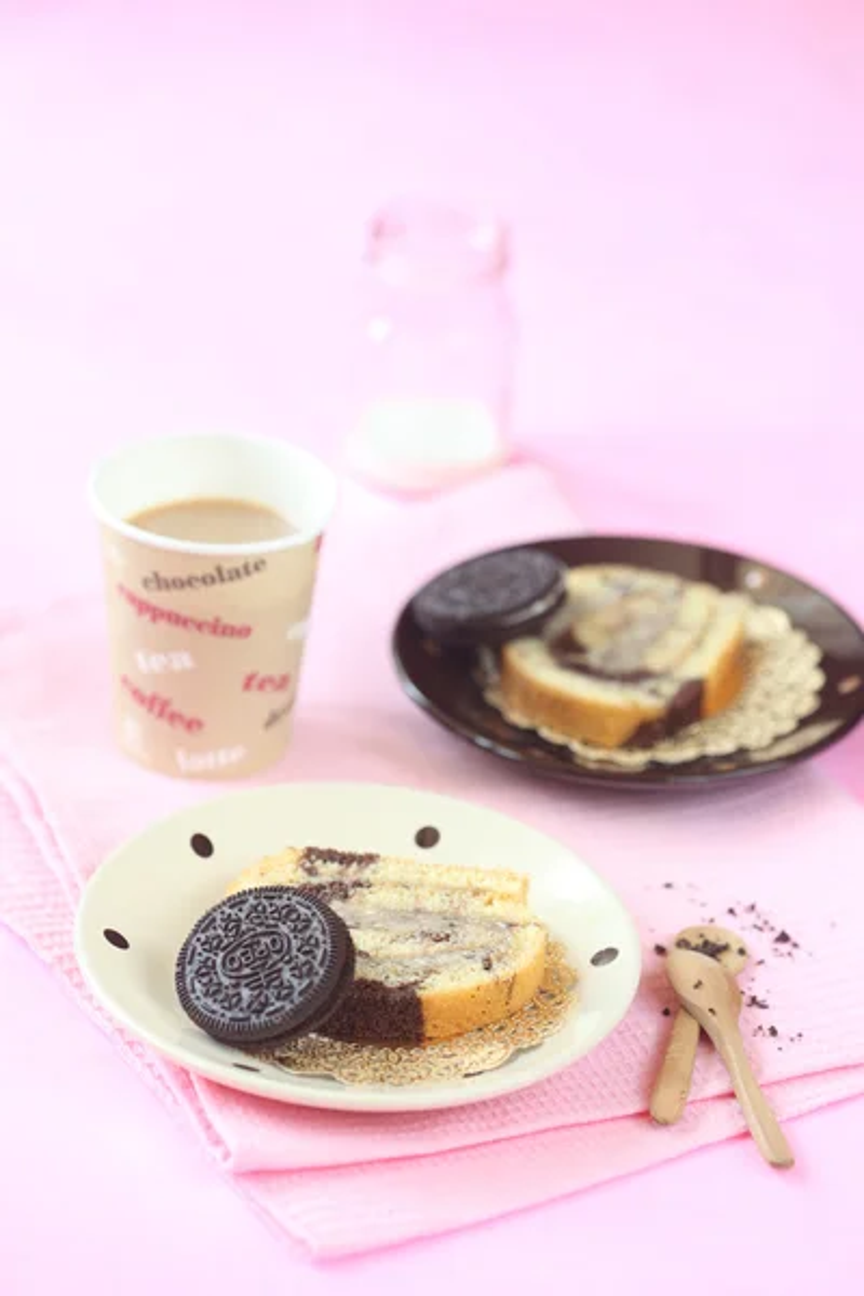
Tell me the distance between the wooden spoon at (729, 1044) and the glass jar at (433, 348). Roughly is fine. It's about 46 centimetres.
Figure out whether the glass jar at (433, 348) or the point at (329, 623) is nearer the camera. The point at (329, 623) sits closer.
Depth reading at the paper coffee cup at (208, 601)? Roughly is fine. 79 centimetres or so.
Find the depth of the lace paper doily at (739, 722). Roughly is fine. 85 centimetres.
need distance the paper coffee cup at (208, 601) to the lace paper doily at (739, 722)
Roughly is fine. Best guess: 17 centimetres.
Ranking the wooden spoon at (729, 1044) and the point at (733, 316) by distance from the camera, which comes out farther? The point at (733, 316) lies farther out.
Which is farther out, the point at (571, 631) or the white plate at (353, 824)? That's the point at (571, 631).
